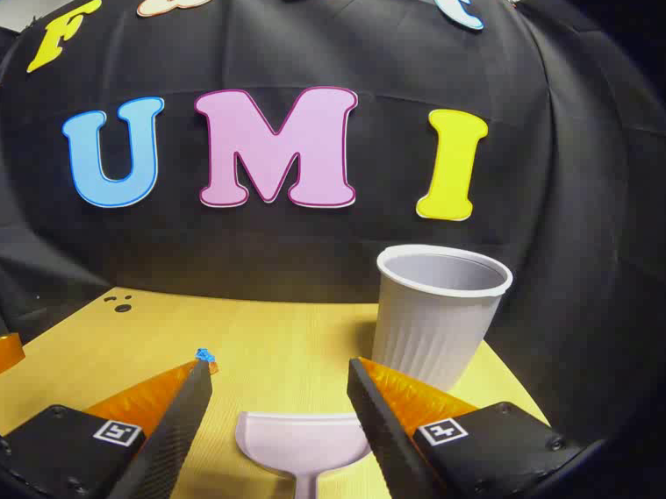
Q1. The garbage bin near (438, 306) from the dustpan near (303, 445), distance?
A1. 28.9 centimetres

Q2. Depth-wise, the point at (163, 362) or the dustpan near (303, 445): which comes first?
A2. the dustpan near (303, 445)

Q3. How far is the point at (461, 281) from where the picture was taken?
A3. 52.6 centimetres

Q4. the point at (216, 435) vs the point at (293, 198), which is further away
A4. the point at (293, 198)

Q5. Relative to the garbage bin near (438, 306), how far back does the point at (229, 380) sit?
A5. 9.3 centimetres

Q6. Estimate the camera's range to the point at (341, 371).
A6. 50.5 centimetres

